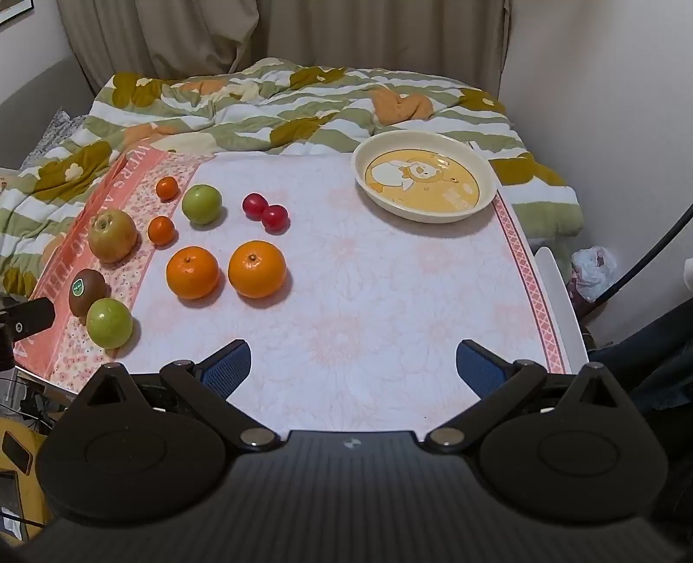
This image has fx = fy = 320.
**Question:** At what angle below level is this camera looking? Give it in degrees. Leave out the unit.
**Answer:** 55

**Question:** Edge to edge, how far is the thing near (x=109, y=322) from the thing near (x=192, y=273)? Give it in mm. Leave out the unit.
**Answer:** 53

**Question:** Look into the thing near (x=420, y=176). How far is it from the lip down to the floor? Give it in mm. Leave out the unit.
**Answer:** 29

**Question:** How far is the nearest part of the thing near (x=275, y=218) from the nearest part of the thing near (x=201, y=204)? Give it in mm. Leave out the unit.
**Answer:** 61

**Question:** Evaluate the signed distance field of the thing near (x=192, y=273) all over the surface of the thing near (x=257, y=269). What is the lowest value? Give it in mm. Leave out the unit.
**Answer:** 16

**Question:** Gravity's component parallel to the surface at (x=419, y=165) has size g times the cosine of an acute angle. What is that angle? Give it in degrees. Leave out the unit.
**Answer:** 88

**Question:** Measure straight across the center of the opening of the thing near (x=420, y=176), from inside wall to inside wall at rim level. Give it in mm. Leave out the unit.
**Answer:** 191

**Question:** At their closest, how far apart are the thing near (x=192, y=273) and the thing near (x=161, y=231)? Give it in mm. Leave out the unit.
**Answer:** 74

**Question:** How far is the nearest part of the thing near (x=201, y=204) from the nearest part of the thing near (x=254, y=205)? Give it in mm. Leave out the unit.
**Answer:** 30

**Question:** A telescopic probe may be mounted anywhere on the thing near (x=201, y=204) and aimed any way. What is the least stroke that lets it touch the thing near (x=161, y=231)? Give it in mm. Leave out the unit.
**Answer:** 19

